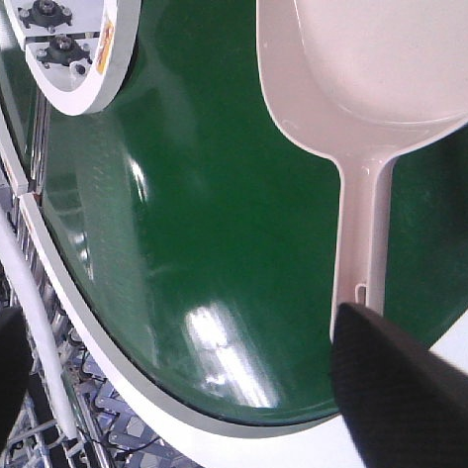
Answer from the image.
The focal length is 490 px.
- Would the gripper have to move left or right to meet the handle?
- Aligning the TCP with the handle requires a shift to the right.
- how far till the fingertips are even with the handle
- The along-axis distance from the fingertips to the handle works out to 0.192 metres.
